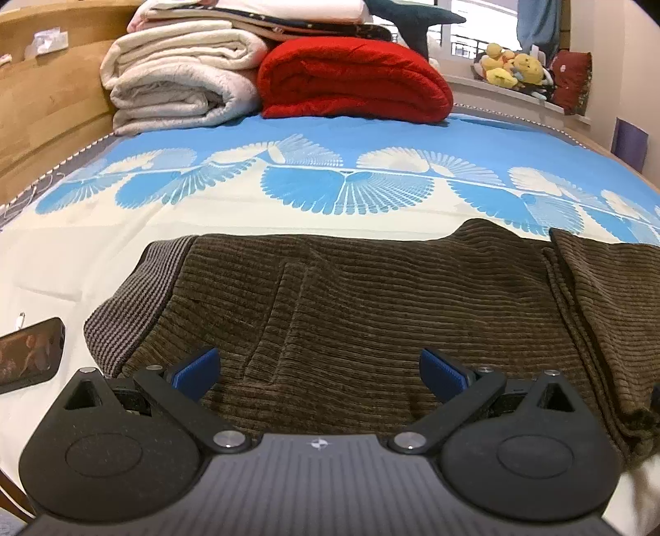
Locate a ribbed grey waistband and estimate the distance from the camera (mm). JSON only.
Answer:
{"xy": [128, 305], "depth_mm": 169}

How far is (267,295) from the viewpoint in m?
0.208

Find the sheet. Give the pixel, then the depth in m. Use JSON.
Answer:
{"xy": [83, 248], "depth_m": 0.320}

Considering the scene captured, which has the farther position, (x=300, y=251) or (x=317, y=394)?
(x=300, y=251)

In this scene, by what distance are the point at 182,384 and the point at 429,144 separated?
0.700 m

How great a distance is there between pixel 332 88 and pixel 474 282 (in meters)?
0.736

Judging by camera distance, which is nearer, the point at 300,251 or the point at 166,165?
the point at 300,251

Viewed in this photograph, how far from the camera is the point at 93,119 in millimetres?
753

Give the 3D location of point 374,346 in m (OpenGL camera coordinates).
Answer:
(0.034, -0.046, -0.195)

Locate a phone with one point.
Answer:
(29, 361)

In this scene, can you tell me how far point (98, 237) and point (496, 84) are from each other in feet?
5.126

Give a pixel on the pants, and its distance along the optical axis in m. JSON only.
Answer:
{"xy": [371, 309], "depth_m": 0.218}

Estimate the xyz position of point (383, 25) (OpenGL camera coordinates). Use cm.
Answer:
(19.8, 81.2, -73.8)

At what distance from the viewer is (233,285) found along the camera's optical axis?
20.5 centimetres

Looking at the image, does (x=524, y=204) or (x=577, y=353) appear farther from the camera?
(x=524, y=204)

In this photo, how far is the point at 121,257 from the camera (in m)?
0.300

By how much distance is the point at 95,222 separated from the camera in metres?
0.371

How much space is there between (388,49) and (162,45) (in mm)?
709

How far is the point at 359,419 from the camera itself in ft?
0.498

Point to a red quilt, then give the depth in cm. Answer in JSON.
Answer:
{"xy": [355, 78], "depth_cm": 71.2}

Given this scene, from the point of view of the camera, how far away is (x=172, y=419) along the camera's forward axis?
0.064 m

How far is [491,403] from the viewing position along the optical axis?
0.235 feet
